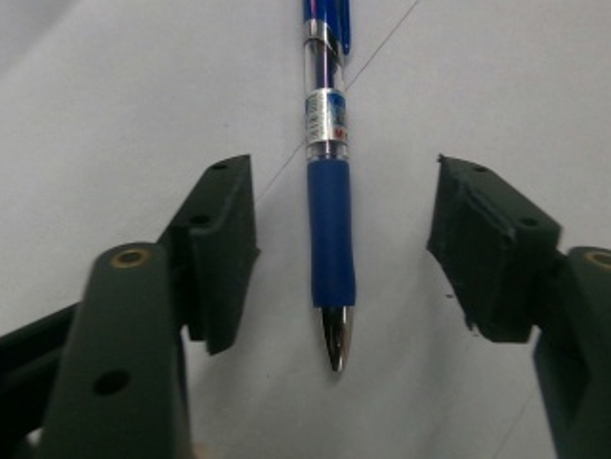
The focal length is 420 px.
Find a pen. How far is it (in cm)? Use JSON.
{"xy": [333, 251], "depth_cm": 10.7}
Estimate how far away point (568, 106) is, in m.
0.128
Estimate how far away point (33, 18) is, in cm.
12.6
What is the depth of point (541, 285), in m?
0.077
